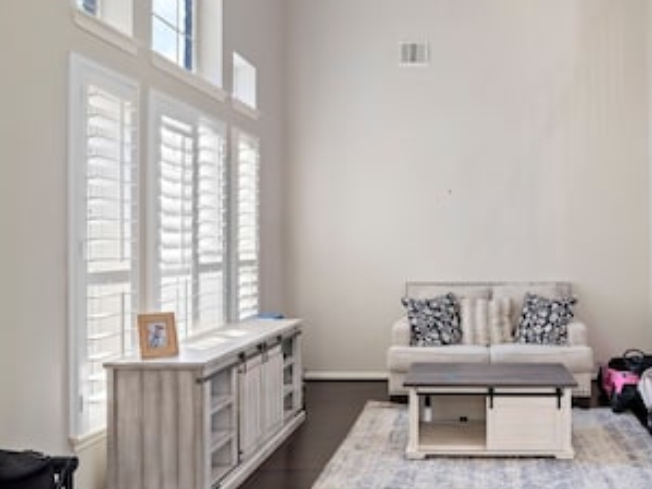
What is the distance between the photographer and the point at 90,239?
3.37 m

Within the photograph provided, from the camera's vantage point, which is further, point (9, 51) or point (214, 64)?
point (214, 64)

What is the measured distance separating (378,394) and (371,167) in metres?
2.07

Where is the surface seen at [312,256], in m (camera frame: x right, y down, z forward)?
(-0.07, 0.11, 6.20)

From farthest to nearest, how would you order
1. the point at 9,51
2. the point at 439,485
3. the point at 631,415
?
the point at 631,415 > the point at 439,485 > the point at 9,51

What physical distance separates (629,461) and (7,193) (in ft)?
11.1

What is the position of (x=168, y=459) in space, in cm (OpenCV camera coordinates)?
(-70, 102, 330)

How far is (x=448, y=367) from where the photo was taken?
4205 millimetres

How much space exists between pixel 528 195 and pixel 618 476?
302cm

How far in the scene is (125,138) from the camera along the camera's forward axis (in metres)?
3.63

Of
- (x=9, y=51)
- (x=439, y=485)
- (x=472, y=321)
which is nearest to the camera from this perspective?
(x=9, y=51)

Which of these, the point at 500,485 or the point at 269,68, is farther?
the point at 269,68

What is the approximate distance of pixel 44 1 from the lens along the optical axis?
3.01 meters

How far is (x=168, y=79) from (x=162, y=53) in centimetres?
21

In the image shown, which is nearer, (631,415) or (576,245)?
(631,415)

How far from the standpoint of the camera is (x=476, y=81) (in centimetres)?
584

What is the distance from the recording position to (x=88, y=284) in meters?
3.35

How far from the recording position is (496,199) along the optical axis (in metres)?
5.82

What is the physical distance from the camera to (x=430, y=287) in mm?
5797

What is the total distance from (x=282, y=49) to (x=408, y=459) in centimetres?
396

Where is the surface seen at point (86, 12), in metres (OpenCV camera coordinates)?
(-1.07, -1.08, 3.31)

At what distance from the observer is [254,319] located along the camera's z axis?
5070 millimetres

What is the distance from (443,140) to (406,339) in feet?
6.24
